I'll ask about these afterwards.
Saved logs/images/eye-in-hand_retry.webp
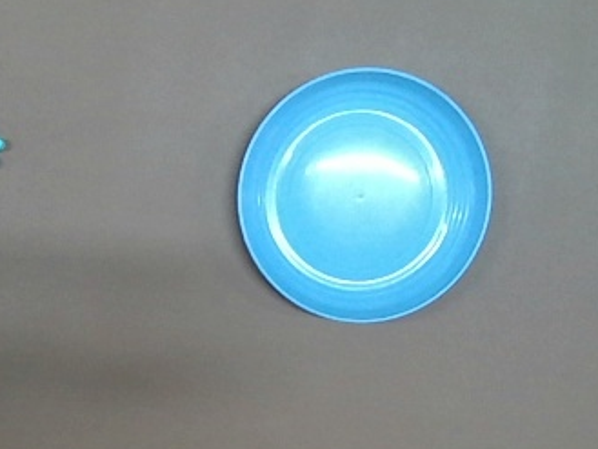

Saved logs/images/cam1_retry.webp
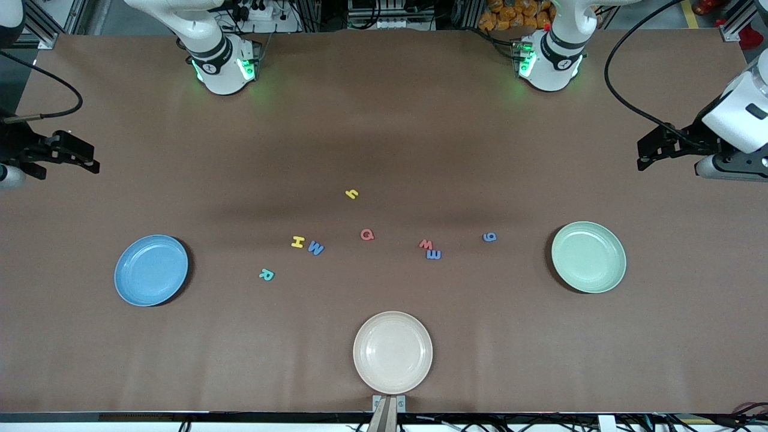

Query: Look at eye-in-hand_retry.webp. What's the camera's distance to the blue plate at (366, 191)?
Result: approximately 57.3cm
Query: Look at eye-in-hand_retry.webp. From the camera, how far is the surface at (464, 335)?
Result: approximately 59.2cm
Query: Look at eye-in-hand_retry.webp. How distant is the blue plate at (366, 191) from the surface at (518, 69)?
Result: approximately 15.2cm
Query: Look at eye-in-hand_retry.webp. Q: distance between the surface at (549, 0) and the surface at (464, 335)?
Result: approximately 27.0cm
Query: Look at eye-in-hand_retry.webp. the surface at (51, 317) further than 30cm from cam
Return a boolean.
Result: true
